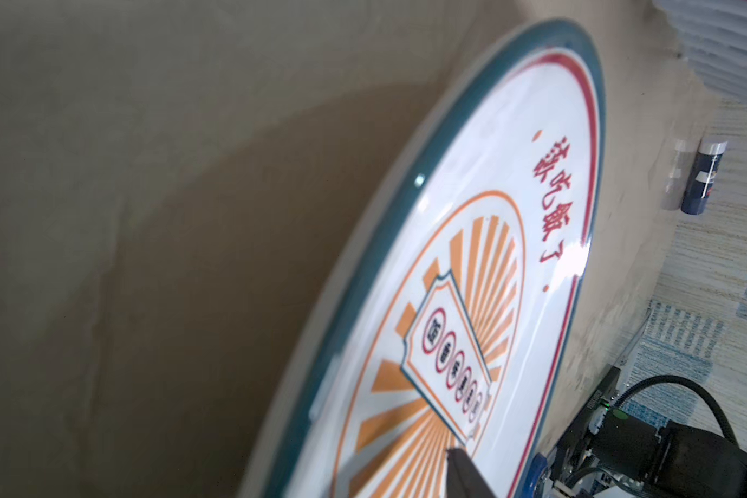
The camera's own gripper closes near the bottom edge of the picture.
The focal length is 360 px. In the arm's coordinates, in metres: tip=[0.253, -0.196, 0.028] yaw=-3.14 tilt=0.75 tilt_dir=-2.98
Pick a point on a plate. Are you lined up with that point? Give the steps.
Plate: pixel (422, 368)
Going straight down, the gripper lands at: (368, 472)
Gap right in the picture ≈ 0.023 m
Gap up in the picture ≈ 0.018 m
Picture right, in the arm's axes = (cos(yaw), sin(yaw)) = (cos(-3.14), sin(-3.14)) = (-1.000, -0.002)
Picture up, in the arm's axes = (-sin(yaw), cos(yaw)) = (0.002, -1.000)
Move = gap right × picture right + gap up × picture up = 0.023 × (-1.000, -0.002) + 0.018 × (0.002, -1.000) = (-0.023, -0.018) m
Goal = tip + move = (0.253, -0.196) + (-0.023, -0.018) = (0.230, -0.214) m
Distance to move = √((-0.023)² + (-0.018)²) = 0.029 m
Lined up (within 0.02 m)? 0.029 ≥ 0.02, so no
